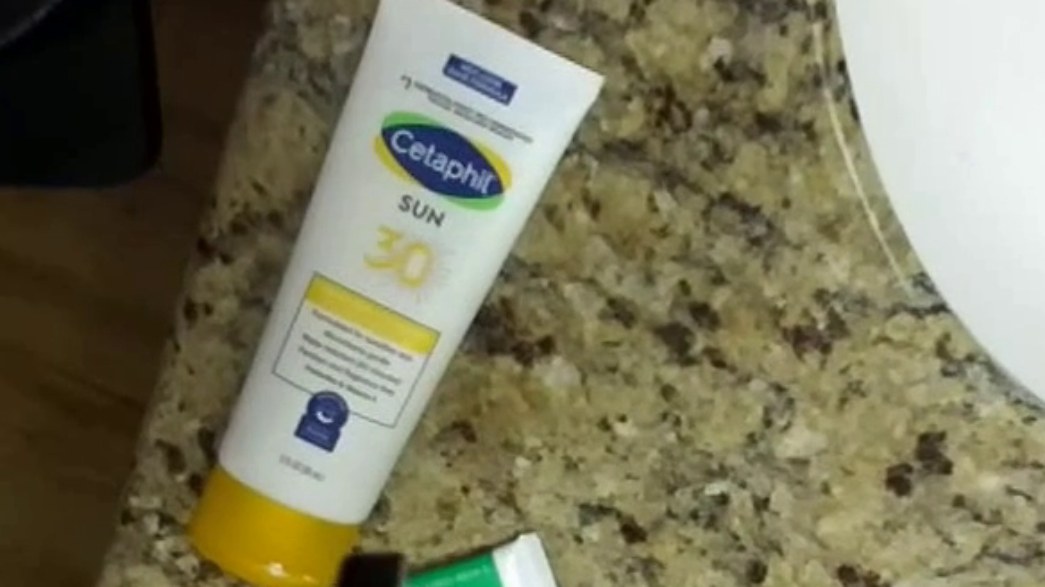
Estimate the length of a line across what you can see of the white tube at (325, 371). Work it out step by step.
True size ≈ 16.5 cm
Edges: (224, 574), (498, 25)
Size in pixels = √((498 − 224)² + (574 − 25)²) = 614 px
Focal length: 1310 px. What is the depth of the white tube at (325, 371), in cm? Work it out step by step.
Distance = focal length × true size ÷ size in pixels = 1310 × 16.5 ÷ 614 = 35.2 cm
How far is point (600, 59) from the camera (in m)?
0.335
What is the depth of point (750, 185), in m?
0.340
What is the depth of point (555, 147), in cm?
33.7
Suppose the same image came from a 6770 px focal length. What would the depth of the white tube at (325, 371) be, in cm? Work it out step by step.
Distance = focal length × true size ÷ size in pixels = 6770 × 16.5 ÷ 614 = 181.9 cm
